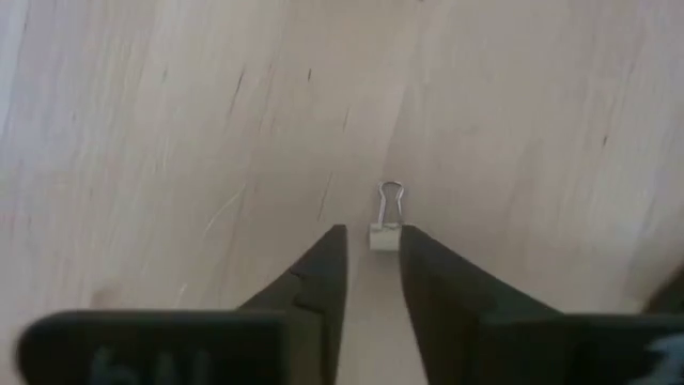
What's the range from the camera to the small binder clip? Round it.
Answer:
13 centimetres
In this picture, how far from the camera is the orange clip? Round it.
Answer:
not in this picture
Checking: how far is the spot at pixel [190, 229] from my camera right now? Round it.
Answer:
13 centimetres
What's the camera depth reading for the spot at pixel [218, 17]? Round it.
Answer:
12 centimetres
